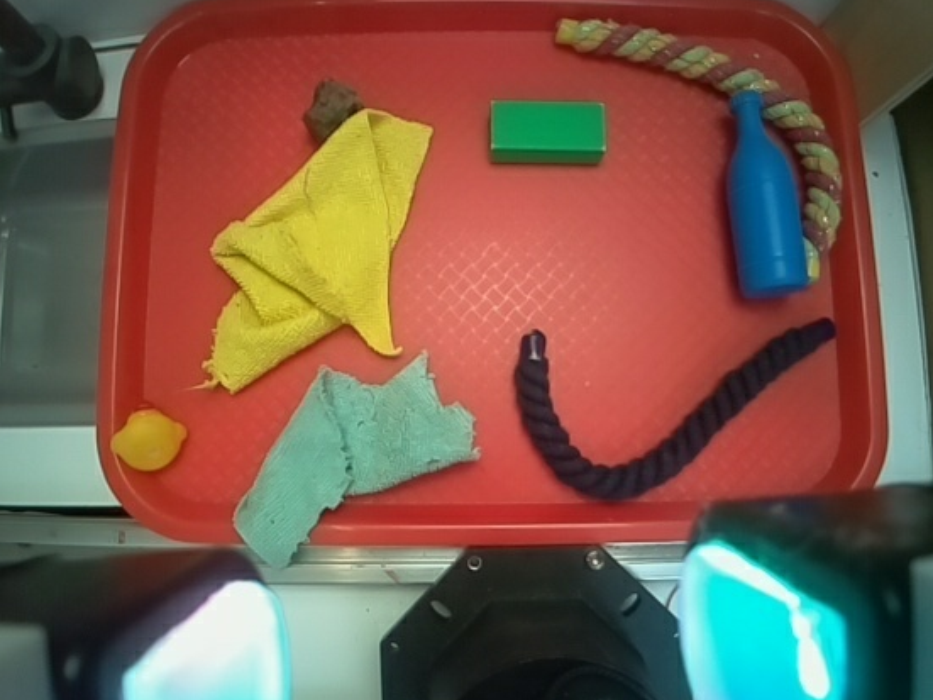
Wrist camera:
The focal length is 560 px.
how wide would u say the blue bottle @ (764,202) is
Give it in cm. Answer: Approximately 3.6 centimetres.
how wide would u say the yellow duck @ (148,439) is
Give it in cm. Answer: Approximately 3.1 centimetres.
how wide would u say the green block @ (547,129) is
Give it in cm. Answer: Approximately 3.4 centimetres.
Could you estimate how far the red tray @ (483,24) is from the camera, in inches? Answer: Approximately 12.3 inches.
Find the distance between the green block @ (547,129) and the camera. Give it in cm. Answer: Approximately 30.0 centimetres.
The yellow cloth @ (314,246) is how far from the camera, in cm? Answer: Approximately 29.2 centimetres.
